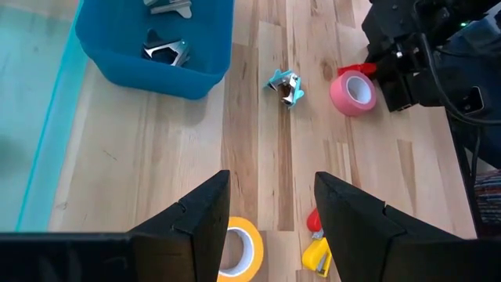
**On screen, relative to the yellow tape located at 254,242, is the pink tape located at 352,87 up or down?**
Up.

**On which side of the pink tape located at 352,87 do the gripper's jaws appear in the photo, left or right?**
Left.

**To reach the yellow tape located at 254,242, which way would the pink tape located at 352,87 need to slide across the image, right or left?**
Left.

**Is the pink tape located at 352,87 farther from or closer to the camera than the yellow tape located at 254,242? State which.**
Farther.

